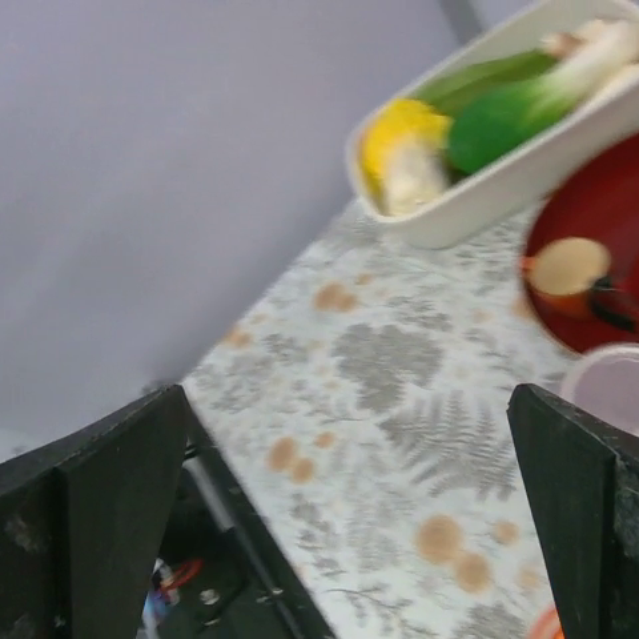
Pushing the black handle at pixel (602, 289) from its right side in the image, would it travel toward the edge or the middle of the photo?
the middle
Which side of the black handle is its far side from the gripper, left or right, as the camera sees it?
right
